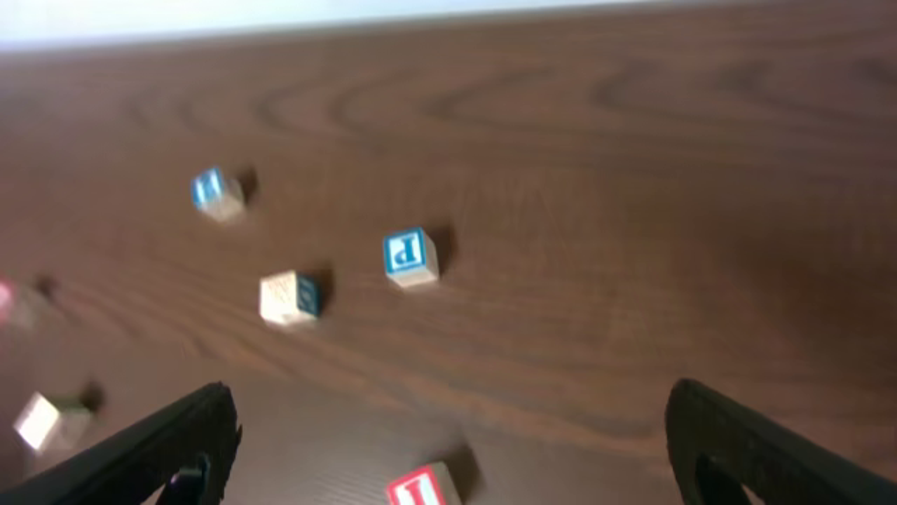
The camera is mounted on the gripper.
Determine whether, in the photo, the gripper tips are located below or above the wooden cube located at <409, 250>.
The gripper tips appear below the wooden cube located at <409, 250> in the photo.
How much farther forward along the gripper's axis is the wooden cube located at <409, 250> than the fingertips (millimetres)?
214 mm forward.
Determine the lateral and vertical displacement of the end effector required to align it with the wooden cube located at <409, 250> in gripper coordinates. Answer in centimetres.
It's 2.5 cm left and 5.9 cm down.
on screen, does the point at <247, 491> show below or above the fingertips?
The point at <247, 491> appears below the fingertips in the photo.
